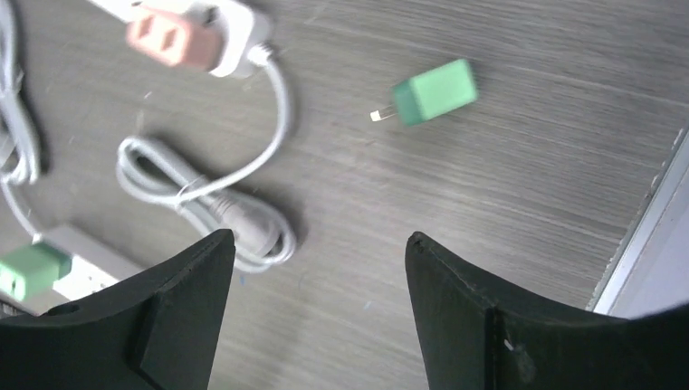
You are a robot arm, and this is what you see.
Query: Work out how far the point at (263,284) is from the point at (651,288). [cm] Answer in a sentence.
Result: From the point at (263,284) to the point at (651,288) it is 28.1 centimeters.
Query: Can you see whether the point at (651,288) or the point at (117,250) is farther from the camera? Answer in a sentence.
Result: Of the point at (651,288) and the point at (117,250), the camera is farther from the point at (117,250).
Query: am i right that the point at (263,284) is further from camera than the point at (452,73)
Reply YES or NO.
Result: YES
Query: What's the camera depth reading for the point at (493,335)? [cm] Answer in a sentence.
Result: The point at (493,335) lies at roughly 7.3 centimeters from the camera.
